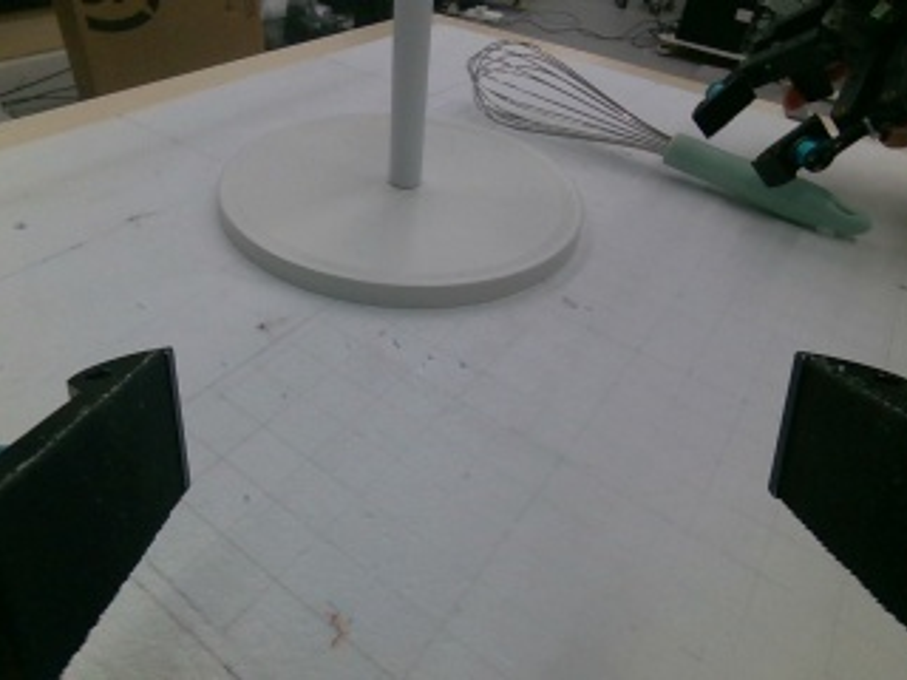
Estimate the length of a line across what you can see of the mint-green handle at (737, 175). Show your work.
Physical size ≈ 13.0 cm
Opposite edges: (666, 147), (868, 228)
Apparent size = √((868 − 666)² + (228 − 147)²) = 218 px
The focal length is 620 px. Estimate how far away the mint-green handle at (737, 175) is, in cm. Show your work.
Distance from the camera = focal length × physical size / apparent size = 620 × 13.0 / 218 = 37.0 cm
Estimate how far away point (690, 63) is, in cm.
295.8
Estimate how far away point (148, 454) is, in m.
0.082
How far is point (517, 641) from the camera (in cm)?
17.5
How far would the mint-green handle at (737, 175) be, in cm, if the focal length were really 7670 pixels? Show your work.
Distance from the camera = focal length × physical size / apparent size = 7670 × 13.0 / 218 = 457.4 cm
